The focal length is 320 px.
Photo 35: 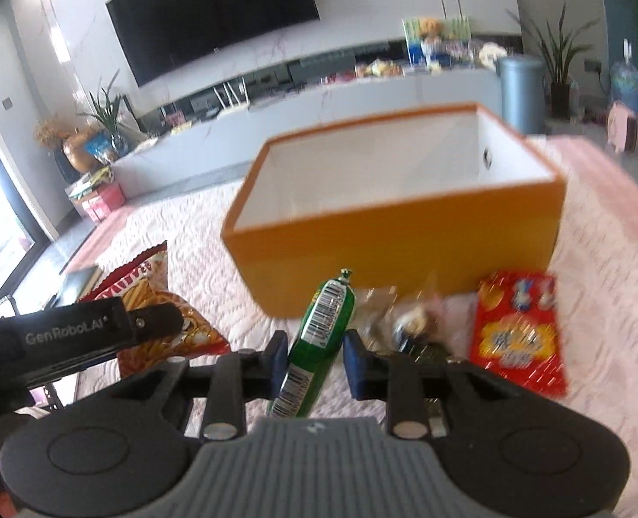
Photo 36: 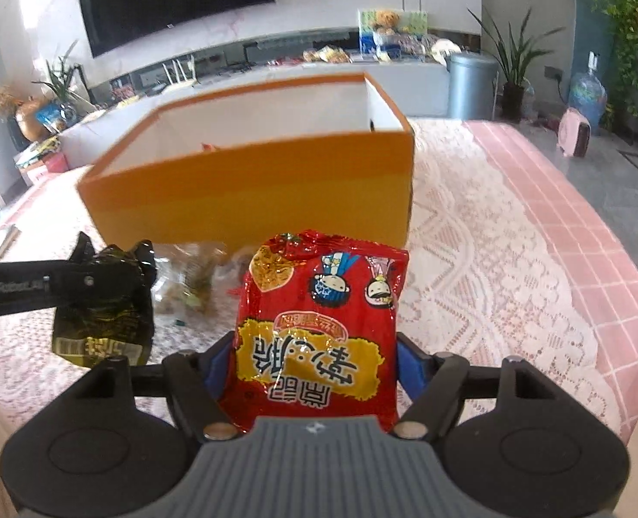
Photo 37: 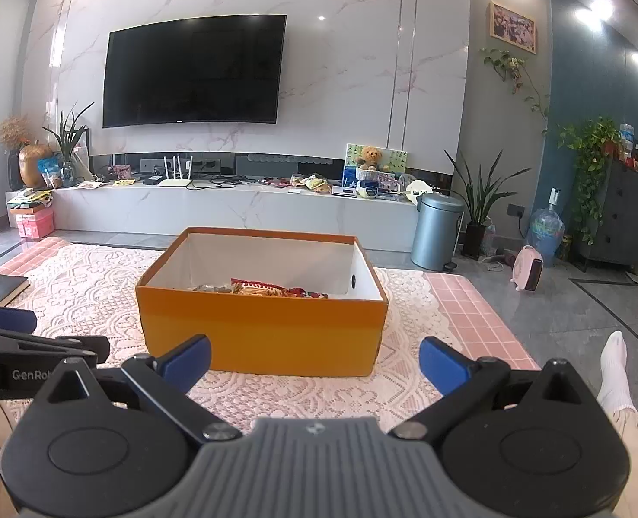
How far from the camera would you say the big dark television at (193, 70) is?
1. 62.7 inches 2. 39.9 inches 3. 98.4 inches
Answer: 1.
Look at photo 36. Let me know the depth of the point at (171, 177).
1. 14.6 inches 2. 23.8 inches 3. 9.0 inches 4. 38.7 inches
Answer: 3.
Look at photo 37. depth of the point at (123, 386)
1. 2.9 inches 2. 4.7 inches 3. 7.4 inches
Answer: 1.
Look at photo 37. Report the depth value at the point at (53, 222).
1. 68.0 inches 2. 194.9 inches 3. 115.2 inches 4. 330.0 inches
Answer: 1.
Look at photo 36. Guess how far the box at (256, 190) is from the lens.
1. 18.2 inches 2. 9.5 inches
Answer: 2.
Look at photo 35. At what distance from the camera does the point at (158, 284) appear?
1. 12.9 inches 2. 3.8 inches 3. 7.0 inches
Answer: 3.
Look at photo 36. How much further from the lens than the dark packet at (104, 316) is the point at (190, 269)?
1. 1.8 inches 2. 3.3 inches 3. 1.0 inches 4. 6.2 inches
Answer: 2.
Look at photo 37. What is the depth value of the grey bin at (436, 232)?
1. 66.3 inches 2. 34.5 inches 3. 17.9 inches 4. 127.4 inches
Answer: 1.
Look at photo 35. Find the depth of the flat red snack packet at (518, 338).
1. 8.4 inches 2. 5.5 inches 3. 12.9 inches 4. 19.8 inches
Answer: 1.
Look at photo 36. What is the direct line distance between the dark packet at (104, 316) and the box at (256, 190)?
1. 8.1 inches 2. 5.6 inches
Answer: 2.
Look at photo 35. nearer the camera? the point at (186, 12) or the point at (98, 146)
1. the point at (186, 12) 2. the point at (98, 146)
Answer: 1.
